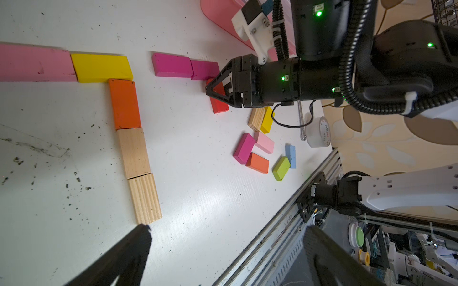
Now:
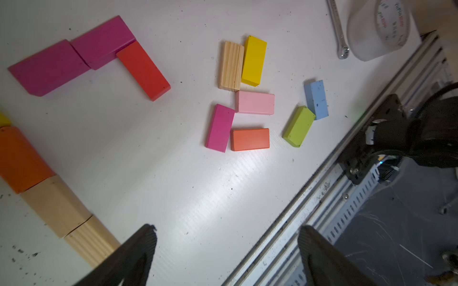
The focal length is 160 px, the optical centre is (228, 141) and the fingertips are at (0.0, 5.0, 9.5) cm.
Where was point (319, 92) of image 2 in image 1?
[293, 152]
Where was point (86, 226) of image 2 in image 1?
[149, 177]
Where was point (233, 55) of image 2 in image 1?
[260, 110]
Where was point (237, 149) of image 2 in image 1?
[251, 166]
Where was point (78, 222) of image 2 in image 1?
[145, 171]
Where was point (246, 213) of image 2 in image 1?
[244, 218]
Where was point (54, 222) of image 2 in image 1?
[129, 163]
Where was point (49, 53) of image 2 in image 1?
[179, 59]
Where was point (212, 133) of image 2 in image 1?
[241, 149]
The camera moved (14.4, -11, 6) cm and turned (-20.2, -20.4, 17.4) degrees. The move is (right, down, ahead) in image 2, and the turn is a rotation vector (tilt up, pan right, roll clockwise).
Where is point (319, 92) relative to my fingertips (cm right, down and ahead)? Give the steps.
Same point in image 1: (293, 152)
Lens distortion: small
Without the rotation = (293, 152) rotated by (20.2, 20.4, -17.4) degrees = (373, 51)
Parallax in x = 373 − 319 = 54 px
Pixels from centre = 373 − 228 = 145 px
Depth = (focal length × move right − pixels from centre × move ahead) ÷ parallax = (160 × 14.4 − 145 × 6) ÷ 54 = (2304 − 870) ÷ 54 = 1434 ÷ 54 = 26.6 cm
Right of the camera ≈ 15.2 cm
Down from the camera ≈ -7.7 cm
Offset = (right, down, depth) − fingertips = (15.2, -7.7, 26.6) − (0.0, 5.0, 9.5) = (15.2, -12.7, 17.1) cm
Between the fingers? no
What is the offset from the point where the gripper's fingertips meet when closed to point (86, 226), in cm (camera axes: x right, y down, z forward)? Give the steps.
Same point in image 1: (149, 177)
Lens distortion: small
Without the rotation = (149, 177) rotated by (20.2, 20.4, -17.4) degrees = (217, 131)
Parallax in x = 217 − 86 = 131 px
Pixels from centre = 217 − 228 = -11 px
Depth = (focal length × move right − pixels from centre × move ahead) ÷ parallax = (160 × 14.4 − (-11) × 6) ÷ 131 = (2304 − (-66)) ÷ 131 = 2370 ÷ 131 = 18.1 cm
Right of the camera ≈ -16.1 cm
Down from the camera ≈ 8.9 cm
Offset = (right, down, depth) − fingertips = (-16.1, 8.9, 18.1) − (0.0, 5.0, 9.5) = (-16.1, 3.9, 8.6) cm
Between the fingers? no
